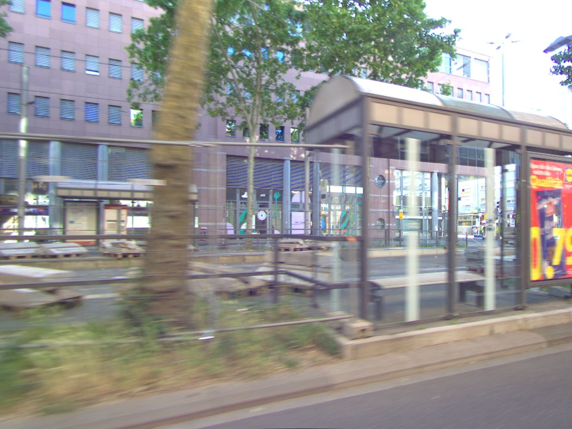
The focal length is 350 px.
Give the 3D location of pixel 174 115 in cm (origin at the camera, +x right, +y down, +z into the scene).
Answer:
(-112, -96, 364)

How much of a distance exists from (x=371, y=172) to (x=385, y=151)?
28620 millimetres

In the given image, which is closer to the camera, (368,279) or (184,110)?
(184,110)

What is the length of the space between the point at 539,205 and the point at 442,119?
6.86 feet

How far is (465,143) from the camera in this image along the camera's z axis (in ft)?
21.5

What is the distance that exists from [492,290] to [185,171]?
5.47m

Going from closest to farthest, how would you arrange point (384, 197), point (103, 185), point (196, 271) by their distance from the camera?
point (196, 271) < point (103, 185) < point (384, 197)

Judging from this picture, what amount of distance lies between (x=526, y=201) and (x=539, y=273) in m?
1.08

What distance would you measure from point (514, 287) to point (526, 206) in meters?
1.10

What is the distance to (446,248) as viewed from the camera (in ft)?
14.3

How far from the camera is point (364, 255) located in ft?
12.9

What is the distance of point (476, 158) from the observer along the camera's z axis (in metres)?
6.76

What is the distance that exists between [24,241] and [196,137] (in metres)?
12.7

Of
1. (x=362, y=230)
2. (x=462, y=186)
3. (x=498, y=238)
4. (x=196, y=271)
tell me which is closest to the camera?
(x=362, y=230)

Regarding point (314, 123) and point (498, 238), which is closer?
point (314, 123)

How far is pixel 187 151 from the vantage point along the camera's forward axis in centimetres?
364

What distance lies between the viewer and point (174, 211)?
3.53m

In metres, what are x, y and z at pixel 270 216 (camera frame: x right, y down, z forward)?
(-1.31, 0.19, 30.35)

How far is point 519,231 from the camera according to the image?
15.8 ft

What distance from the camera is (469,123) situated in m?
4.45

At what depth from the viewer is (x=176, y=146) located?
3588 millimetres

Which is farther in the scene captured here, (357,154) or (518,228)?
(518,228)

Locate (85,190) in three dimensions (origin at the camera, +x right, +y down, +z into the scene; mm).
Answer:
(-7795, -896, 14161)
